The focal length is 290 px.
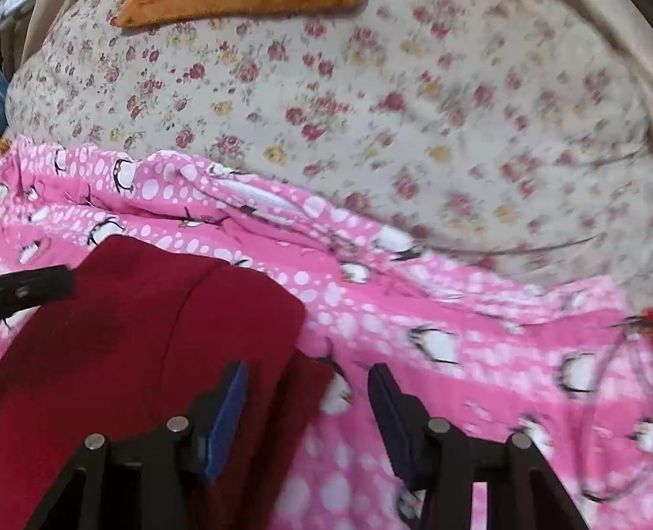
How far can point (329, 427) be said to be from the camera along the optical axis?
159 millimetres

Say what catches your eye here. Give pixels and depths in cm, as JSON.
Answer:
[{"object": "pink blanket", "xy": [460, 348], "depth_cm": 24.0}]

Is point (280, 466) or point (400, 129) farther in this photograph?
point (400, 129)

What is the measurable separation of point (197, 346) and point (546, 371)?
1.024 feet

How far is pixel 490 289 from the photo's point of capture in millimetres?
281

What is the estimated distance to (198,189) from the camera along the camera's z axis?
293 millimetres

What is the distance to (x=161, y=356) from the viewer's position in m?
0.132

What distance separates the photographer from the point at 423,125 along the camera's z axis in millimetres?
293

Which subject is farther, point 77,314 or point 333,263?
point 333,263

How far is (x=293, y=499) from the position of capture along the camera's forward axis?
11.8 cm

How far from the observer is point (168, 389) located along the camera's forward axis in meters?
0.120

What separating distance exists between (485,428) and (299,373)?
0.485 feet

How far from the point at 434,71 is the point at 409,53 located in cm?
3.7

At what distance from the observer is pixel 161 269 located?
0.611 feet

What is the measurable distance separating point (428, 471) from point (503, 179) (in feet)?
1.083

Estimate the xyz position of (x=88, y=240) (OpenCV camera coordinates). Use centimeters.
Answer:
(-27.3, -3.7, 25.6)

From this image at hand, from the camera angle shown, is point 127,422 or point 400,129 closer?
point 127,422

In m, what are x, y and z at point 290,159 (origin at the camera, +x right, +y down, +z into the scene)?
(-0.036, -0.113, 0.296)
